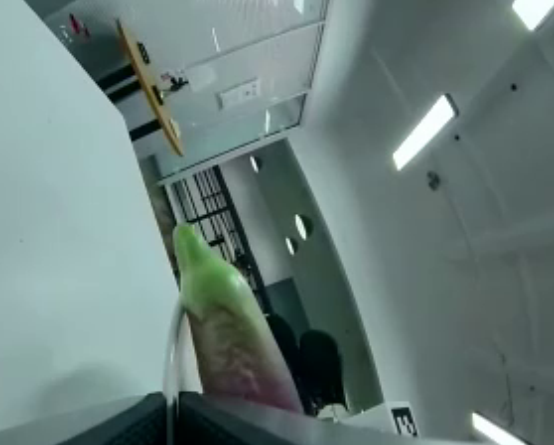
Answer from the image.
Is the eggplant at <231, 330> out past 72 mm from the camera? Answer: yes
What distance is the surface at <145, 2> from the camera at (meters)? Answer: 1.624 m
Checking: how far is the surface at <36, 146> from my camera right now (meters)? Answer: 0.168 m
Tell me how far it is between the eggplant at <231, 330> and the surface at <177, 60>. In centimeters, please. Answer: 264.6 cm
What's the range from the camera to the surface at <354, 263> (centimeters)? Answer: 418.7 cm
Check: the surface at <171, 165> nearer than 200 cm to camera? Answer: no
